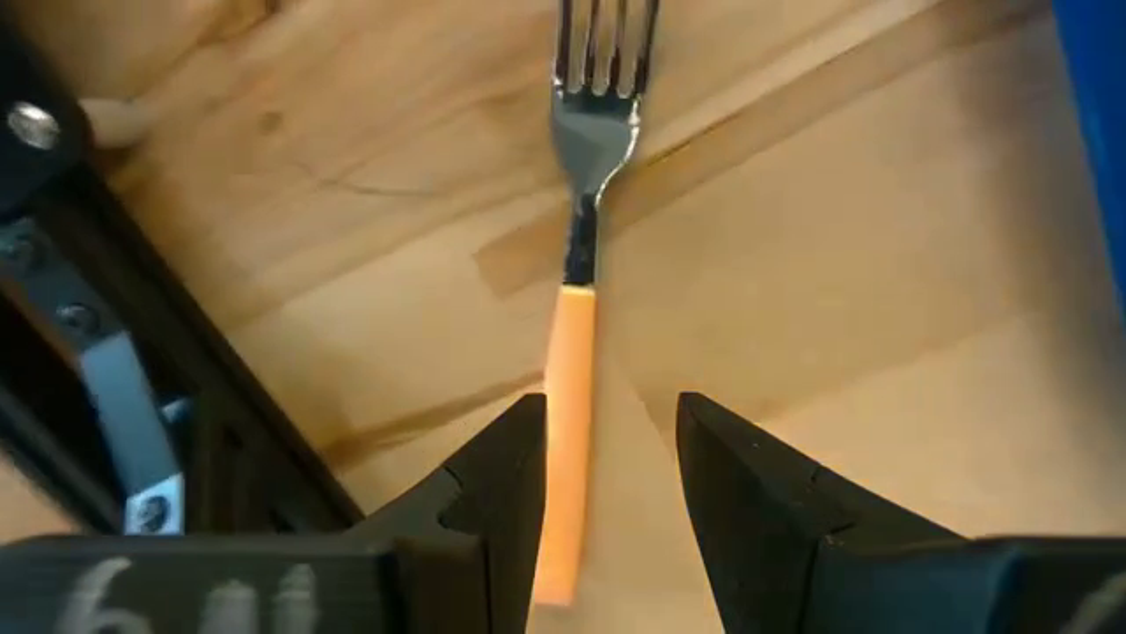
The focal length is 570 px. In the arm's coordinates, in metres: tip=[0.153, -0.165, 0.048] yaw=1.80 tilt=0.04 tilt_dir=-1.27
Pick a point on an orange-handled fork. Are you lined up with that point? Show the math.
Orange-handled fork: pixel (576, 265)
Where the gripper would land: (609, 309)
Error right in the image: about -0.010 m
Error up in the image: about 0.016 m
Image right, in the arm's axes = (cos(yaw), sin(yaw)) = (cos(1.80), sin(1.80)) = (-0.227, 0.974)
Image up, in the arm's axes = (-sin(yaw), cos(yaw)) = (-0.974, -0.227)
Move = error right * image right + error up * image up = -0.010 * (-0.227, 0.974) + 0.016 * (-0.974, -0.227) = (-0.013, -0.013) m
Goal = tip + move = (0.153, -0.165) + (-0.013, -0.013) = (0.140, -0.178) m
Distance to move = sqrt((-0.013)^2 + (-0.013)^2) = 0.018 m
Lined up (within 0.02 m)? 0.018 < 0.02, so yes
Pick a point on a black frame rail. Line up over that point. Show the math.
Black frame rail: pixel (124, 353)
Where the gripper would land: (609, 309)
Error right in the image: about -0.134 m
Error up in the image: about -0.006 m
Image right, in the arm's axes = (cos(yaw), sin(yaw)) = (cos(1.80), sin(1.80)) = (-0.227, 0.974)
Image up, in the arm's axes = (-sin(yaw), cos(yaw)) = (-0.974, -0.227)
Move = error right * image right + error up * image up = -0.134 * (-0.227, 0.974) + (-0.006) * (-0.974, -0.227) = (0.036, -0.129) m
Goal = tip + move = (0.153, -0.165) + (0.036, -0.129) = (0.189, -0.294) m
Distance to move = sqrt(0.036^2 + (-0.129)^2) = 0.134 m
Lined up already (within 0.02 m)? 0.134 >= 0.02, so no
